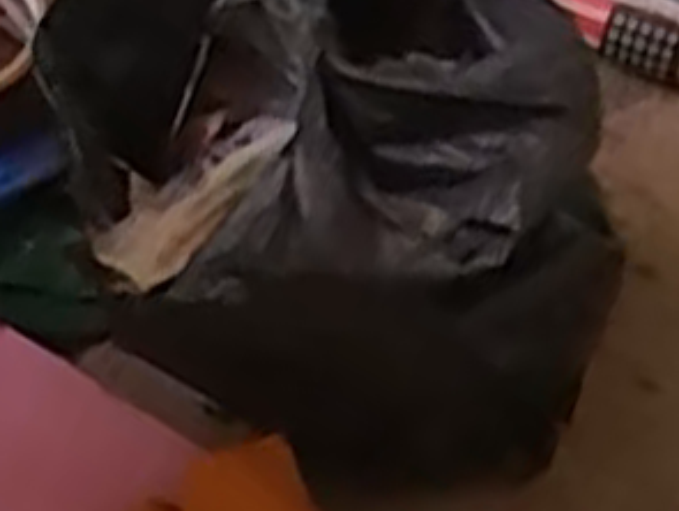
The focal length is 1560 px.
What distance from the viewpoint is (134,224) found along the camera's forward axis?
451 millimetres

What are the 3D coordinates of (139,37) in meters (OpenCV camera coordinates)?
(-0.063, -0.068, 0.487)

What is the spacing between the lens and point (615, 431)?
55.3 cm

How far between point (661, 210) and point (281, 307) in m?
0.23

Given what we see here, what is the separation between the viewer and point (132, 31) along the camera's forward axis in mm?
486

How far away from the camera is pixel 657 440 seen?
0.55m

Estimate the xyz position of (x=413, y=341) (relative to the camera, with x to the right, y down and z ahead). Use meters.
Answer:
(0.021, 0.025, 0.451)

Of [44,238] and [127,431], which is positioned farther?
[44,238]

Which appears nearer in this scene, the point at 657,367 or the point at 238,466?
the point at 238,466

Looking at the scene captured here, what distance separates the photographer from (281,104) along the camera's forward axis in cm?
50.2

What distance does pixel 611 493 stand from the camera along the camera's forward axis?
0.54 m

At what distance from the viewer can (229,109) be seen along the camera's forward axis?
1.643 feet

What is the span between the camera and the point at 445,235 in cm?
42.3

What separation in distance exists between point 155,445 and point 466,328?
12.7 cm

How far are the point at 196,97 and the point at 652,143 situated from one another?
205mm

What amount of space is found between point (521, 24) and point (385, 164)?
6.1 centimetres

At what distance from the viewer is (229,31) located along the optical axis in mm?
498

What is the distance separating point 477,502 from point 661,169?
159 millimetres

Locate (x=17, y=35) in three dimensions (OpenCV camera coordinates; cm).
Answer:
(-13.1, -9.0, 62.6)

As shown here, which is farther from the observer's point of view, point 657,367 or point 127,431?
point 657,367
